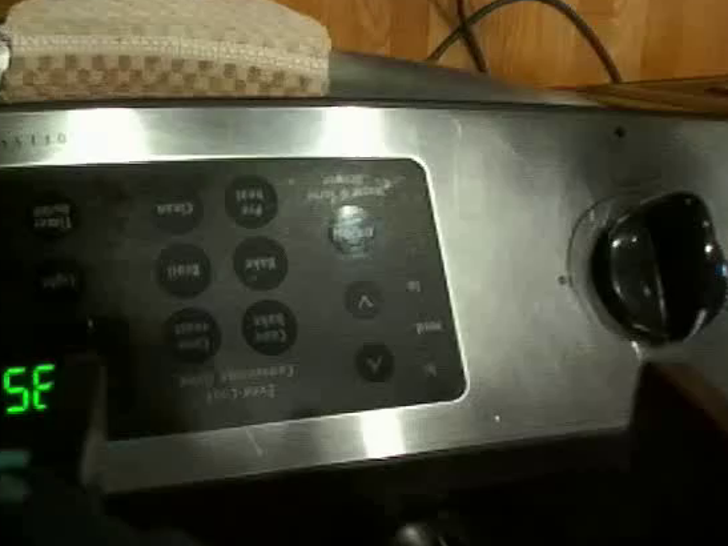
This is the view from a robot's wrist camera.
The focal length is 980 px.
Question: More than 30 inches between the camera and point [383, 312]?
[A] Yes [B] No
Answer: [B] No

Question: What depth would a depth sensor at the camera report for point [88, 225]?
[A] 6.6 inches [B] 11.8 inches
Answer: [B] 11.8 inches

Question: Depth reading at point [210, 477]?
[A] 18.4 inches [B] 12.0 inches
Answer: [B] 12.0 inches

Question: I want to know how far point [210, 477] is from point [260, 316].
[A] 4.4 inches [B] 2.1 inches [C] 8.9 inches
Answer: [B] 2.1 inches

Question: distance camera point [369, 119]
[A] 13.4 inches [B] 19.6 inches [C] 42.1 inches [D] 28.8 inches
Answer: [A] 13.4 inches

Question: What's the distance to point [24, 260] from the camera position?
[A] 24.4 inches [B] 11.5 inches
Answer: [B] 11.5 inches

Question: Could you estimate how far point [198, 149] is from the camera?
[A] 19.7 inches [B] 12.5 inches
Answer: [B] 12.5 inches

Question: what is distance of point [260, 316] to the camera
[A] 8.9 inches [B] 12.5 inches
Answer: [B] 12.5 inches

